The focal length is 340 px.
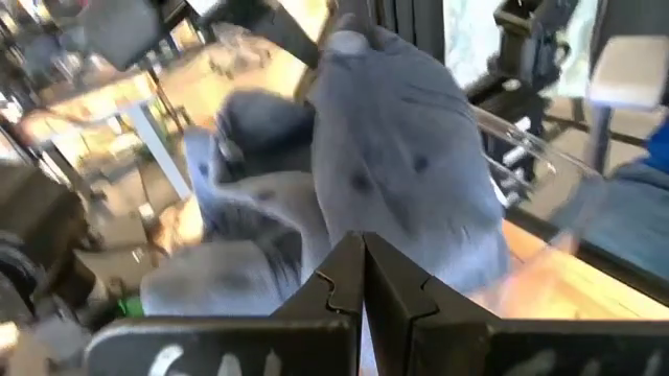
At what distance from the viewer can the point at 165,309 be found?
0.507ft

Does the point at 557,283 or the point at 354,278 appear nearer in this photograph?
the point at 354,278

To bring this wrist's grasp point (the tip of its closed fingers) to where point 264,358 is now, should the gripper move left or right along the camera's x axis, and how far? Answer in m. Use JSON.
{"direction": "left", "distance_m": 0.018}

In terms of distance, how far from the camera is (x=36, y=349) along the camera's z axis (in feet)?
0.905

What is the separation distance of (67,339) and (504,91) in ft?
1.888

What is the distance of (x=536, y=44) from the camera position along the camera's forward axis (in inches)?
16.99

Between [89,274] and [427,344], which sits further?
[89,274]

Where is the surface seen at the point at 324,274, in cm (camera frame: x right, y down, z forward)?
(-0.3, 1.8, 7.4)

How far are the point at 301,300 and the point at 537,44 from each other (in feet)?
1.642

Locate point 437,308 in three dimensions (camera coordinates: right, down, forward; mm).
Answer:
(18, 21, 61)

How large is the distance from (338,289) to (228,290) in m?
0.114

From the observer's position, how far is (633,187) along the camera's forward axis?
52.4 cm

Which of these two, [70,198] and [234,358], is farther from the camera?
[70,198]

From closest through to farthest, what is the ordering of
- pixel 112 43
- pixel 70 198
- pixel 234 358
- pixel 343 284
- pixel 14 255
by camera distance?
pixel 234 358 → pixel 343 284 → pixel 112 43 → pixel 14 255 → pixel 70 198

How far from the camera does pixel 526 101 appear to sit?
48.0 cm

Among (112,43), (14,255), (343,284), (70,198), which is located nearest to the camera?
(343,284)

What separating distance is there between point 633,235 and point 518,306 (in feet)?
1.113

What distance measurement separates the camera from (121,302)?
30.6 cm

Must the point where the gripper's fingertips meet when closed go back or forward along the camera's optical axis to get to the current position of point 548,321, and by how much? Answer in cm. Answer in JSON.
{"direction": "back", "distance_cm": 7.3}

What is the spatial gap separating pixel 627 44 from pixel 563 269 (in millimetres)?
498

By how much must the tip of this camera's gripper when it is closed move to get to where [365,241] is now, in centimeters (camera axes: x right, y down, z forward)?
(-0.2, -0.5, -1.2)

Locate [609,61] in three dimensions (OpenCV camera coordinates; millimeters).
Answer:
(433, -207, 531)

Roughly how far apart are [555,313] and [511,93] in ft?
1.129

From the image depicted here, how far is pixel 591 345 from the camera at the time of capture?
36mm

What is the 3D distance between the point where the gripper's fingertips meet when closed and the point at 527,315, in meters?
0.210

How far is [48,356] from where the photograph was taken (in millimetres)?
272

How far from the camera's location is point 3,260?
0.693 feet
